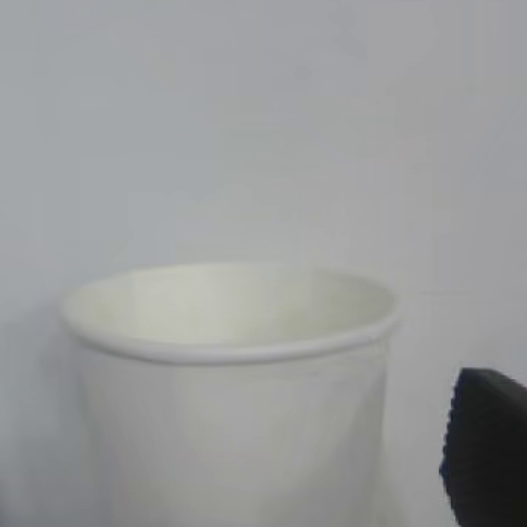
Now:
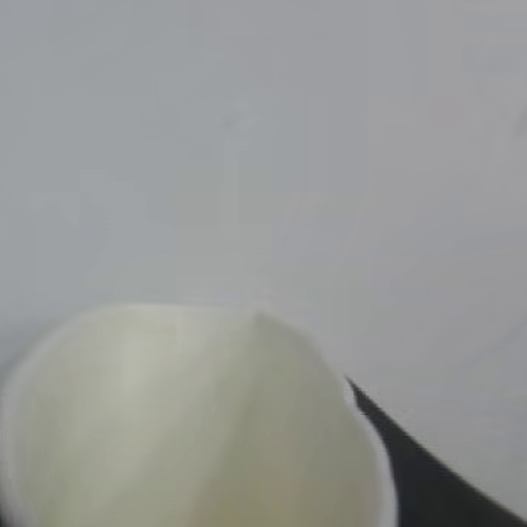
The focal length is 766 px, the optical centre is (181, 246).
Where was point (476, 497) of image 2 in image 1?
on the gripper
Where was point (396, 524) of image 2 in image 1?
on the gripper
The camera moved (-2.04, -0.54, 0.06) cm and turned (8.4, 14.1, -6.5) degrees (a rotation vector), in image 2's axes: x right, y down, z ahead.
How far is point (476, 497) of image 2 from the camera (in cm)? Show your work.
Same point in image 1: it moves with the camera, so can't triangulate
Depth by eye ≈ 8.2 cm
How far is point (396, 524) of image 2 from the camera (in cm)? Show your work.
Same point in image 1: it moves with the camera, so can't triangulate
Depth by eye ≈ 7.8 cm
